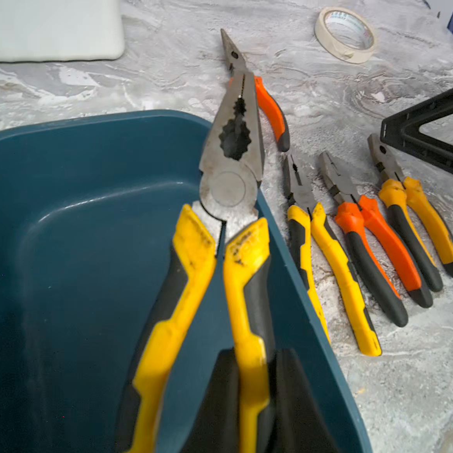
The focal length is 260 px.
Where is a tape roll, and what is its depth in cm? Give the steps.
Location: (345, 33)
Opposite edges: (317, 20), (374, 49)
Size in pixels = sqrt((374 - 317)**2 + (49 - 20)**2) = 64 px
True size ~ 9.2 cm
Depth = focal length * true size / size in pixels = 260 * 9.2 / 64 = 37.4 cm
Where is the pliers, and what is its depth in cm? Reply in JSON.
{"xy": [306, 212], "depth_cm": 22.8}
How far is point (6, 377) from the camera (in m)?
0.132
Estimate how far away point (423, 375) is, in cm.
21.1
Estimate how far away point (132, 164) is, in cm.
19.2
